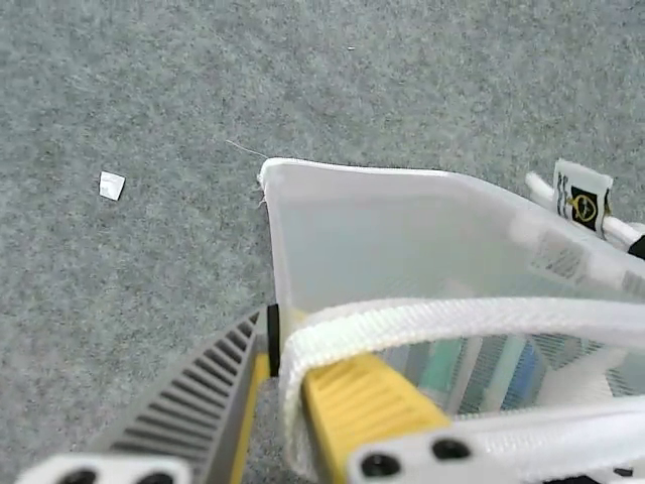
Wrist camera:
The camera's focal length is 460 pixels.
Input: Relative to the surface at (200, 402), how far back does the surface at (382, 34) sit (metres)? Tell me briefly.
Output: 0.216 meters behind.
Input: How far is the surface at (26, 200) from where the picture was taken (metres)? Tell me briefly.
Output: Somewhere near 0.258 meters.
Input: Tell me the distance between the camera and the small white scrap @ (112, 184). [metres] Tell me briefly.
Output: 0.266 meters or so.
